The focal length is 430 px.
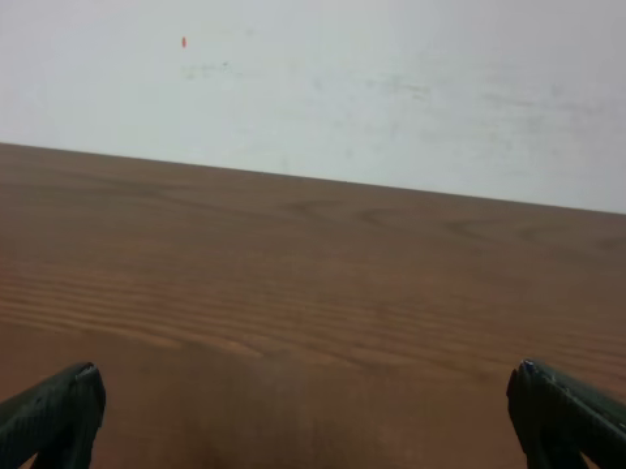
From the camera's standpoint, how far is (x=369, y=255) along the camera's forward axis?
456mm

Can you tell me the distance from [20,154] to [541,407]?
0.71 meters

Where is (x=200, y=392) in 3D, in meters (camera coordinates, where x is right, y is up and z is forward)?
(-0.077, -0.108, 0.286)

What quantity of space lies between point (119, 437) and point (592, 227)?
0.60 m

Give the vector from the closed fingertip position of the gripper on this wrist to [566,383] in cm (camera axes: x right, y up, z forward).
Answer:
(5.1, 0.5, -1.3)

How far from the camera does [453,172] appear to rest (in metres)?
0.59

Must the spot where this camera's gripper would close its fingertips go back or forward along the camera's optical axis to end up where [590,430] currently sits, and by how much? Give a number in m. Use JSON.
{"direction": "back", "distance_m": 0.024}

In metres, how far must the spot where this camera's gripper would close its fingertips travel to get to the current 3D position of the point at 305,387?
0.22

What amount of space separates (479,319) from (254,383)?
0.21m

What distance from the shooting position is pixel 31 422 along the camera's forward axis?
2.74 inches

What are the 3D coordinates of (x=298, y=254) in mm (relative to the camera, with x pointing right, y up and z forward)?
(-16, -21, 444)

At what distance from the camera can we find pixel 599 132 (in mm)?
555

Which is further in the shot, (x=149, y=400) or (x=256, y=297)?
(x=256, y=297)

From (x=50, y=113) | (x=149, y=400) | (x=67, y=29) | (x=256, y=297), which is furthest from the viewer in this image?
(x=50, y=113)

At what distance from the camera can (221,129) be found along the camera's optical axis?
58.3 centimetres

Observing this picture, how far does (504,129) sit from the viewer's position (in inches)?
22.04

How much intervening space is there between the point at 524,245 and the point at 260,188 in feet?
1.12

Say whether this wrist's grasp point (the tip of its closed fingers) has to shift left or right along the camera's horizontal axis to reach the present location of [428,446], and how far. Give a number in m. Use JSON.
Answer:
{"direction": "right", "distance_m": 0.076}

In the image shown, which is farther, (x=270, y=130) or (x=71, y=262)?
(x=270, y=130)

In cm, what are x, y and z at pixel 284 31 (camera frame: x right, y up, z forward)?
(-3.5, 25.0, 51.9)

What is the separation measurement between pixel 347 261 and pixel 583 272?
267mm

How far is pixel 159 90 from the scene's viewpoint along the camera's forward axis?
563 millimetres

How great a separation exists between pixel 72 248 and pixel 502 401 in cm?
40.5

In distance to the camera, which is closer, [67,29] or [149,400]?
[149,400]

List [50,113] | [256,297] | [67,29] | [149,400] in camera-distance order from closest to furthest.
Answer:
[149,400] < [256,297] < [67,29] < [50,113]

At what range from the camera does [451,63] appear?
0.53 m

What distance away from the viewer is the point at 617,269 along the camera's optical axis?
0.49 meters
